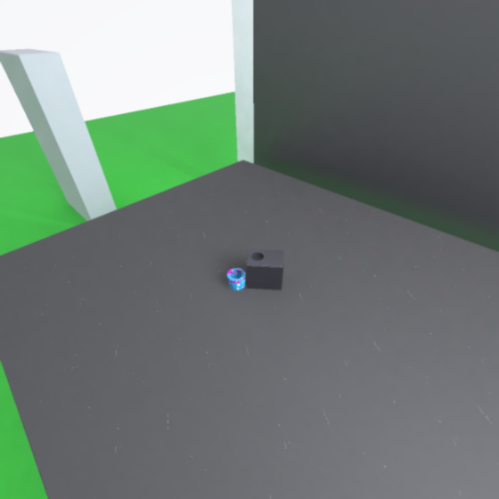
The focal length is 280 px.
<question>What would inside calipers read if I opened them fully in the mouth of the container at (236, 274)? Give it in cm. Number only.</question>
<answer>3</answer>
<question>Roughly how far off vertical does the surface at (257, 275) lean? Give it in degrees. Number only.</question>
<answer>0</answer>
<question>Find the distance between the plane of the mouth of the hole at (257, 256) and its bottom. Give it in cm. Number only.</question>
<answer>1</answer>
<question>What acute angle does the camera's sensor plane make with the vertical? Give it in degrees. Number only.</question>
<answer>39</answer>
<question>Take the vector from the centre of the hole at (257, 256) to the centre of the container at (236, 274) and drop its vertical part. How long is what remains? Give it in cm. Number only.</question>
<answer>4</answer>
